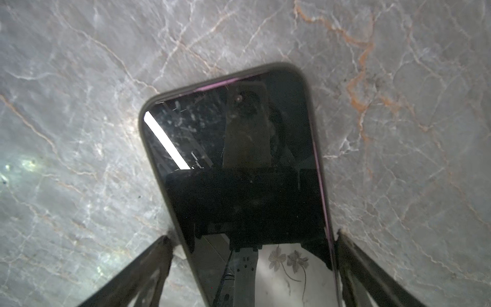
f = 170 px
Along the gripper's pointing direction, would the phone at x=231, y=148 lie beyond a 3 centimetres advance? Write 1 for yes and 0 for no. 0
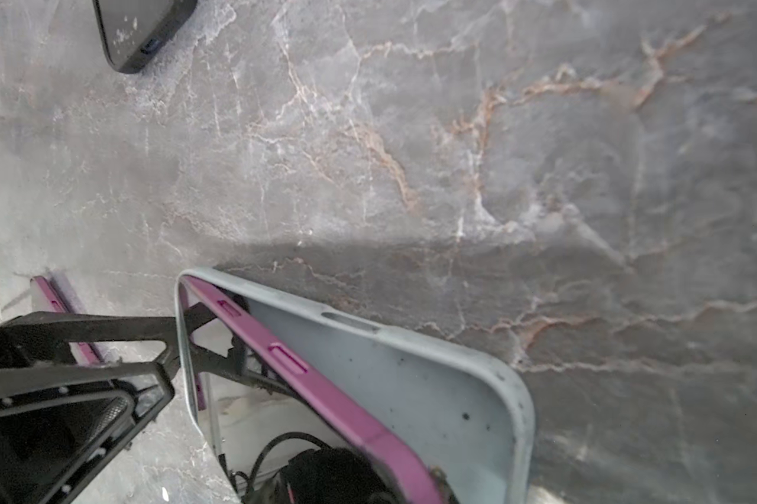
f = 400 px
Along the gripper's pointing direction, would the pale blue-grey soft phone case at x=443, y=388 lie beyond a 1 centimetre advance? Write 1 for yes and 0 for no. 1
